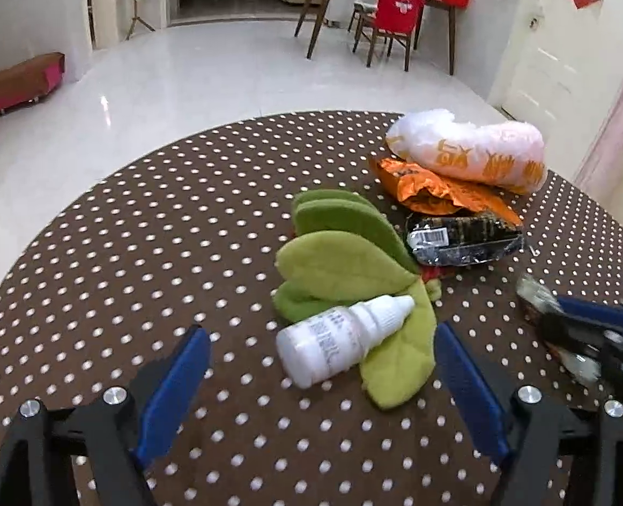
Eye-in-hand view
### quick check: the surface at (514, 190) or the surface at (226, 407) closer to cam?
the surface at (226, 407)

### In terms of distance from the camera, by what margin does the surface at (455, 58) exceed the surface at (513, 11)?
87.2 cm

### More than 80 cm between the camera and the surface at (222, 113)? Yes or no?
yes

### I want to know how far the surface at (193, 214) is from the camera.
18.2 cm

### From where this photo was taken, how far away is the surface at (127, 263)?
15.6 cm

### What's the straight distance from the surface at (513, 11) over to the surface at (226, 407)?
303.7 cm

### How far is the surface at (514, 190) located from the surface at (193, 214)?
22.8 cm

